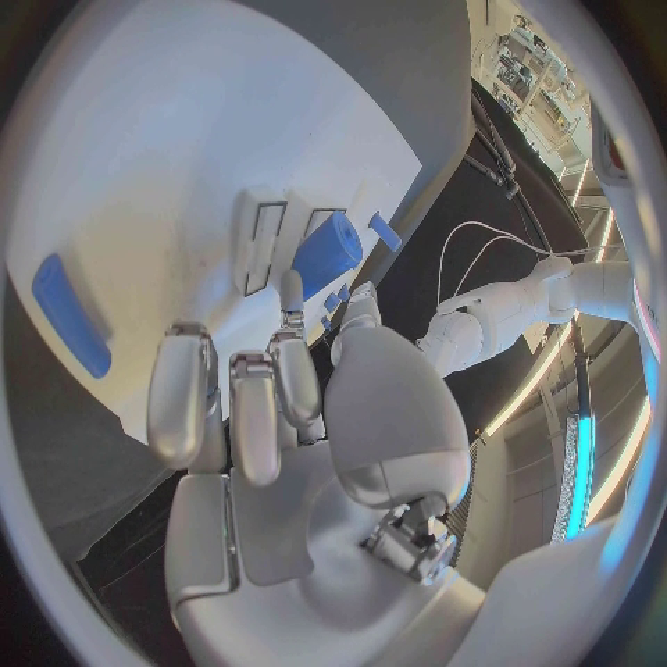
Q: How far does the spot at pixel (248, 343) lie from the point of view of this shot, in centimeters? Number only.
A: 18.1
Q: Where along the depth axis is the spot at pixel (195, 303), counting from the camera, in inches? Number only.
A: 3.8
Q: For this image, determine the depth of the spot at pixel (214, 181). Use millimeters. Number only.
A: 62
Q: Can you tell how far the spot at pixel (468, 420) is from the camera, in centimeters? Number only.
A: 89.5
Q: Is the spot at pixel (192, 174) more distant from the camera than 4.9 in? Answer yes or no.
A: no
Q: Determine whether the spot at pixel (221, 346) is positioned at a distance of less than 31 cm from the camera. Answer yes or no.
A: yes
